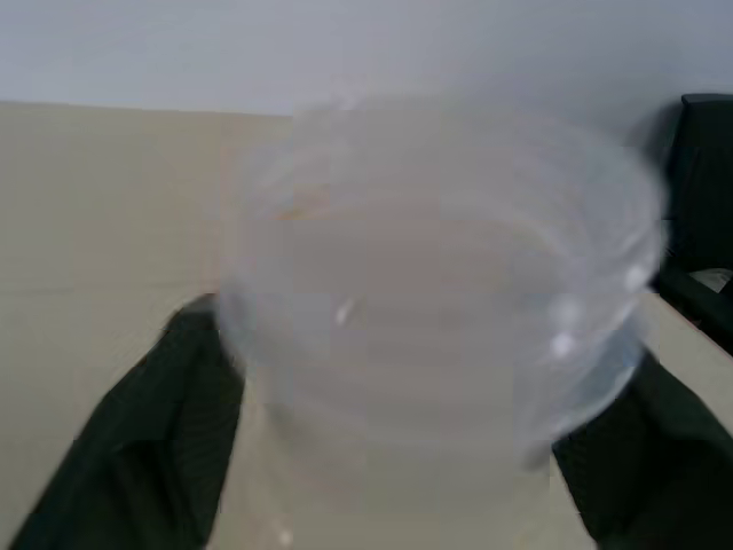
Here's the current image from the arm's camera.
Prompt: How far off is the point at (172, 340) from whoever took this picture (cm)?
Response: 6.9cm

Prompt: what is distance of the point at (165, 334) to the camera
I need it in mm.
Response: 72mm

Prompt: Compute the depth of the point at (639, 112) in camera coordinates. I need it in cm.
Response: 84.2cm

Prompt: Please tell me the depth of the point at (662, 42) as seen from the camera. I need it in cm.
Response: 79.2cm

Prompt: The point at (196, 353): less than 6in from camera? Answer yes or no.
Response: yes

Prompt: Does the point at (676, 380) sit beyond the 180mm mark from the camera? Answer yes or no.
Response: no

